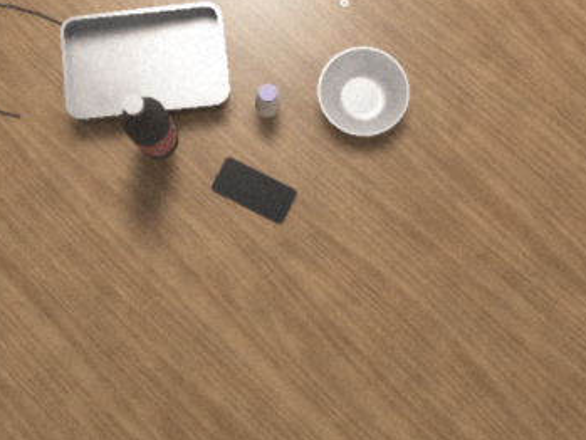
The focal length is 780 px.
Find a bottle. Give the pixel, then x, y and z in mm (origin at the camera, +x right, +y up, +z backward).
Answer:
[150, 126], at (-225, 147, -1216)

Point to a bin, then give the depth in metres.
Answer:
(145, 61), 1.441 metres

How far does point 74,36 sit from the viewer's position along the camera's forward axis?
1.438 meters

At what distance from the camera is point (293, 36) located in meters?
1.459

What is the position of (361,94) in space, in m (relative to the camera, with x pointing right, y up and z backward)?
(0.127, 0.234, -1.453)

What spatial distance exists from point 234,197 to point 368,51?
36.2 centimetres

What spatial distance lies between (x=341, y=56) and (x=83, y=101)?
0.486 meters

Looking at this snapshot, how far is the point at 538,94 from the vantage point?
147.1 centimetres

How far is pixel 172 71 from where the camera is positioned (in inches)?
56.75

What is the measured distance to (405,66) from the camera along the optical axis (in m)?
1.464

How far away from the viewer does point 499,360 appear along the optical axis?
143.3 cm

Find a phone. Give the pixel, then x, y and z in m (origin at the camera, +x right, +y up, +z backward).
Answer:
(254, 190), at (-0.071, 0.055, -1.427)

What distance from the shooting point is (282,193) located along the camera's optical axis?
4.687 ft

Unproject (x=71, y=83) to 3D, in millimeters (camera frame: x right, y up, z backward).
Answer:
(-408, 252, -1409)

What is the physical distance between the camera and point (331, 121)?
1402mm
